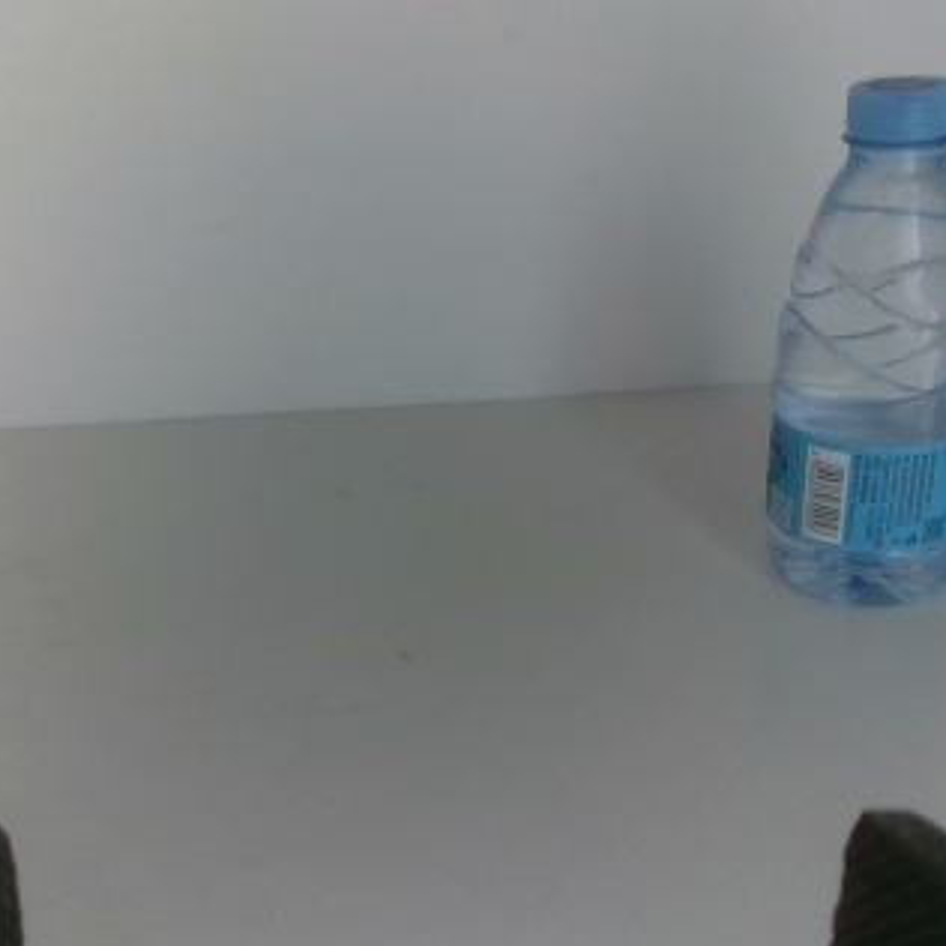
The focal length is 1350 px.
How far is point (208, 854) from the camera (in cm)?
37.1
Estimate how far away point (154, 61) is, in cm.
57.0
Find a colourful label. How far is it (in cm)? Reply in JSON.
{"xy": [875, 498], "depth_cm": 41.9}
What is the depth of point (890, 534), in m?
0.426
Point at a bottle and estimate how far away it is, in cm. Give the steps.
Pixel: (881, 375)
Endpoints: (863, 602), (903, 79)
Span in the image = √((903 − 863)² + (602 − 79)²) = 525 px
Real span ≈ 16.3 cm
Distance from the camera = focal length × real span ÷ span in the image = 1350 × 16.3 ÷ 525 = 41.9 cm
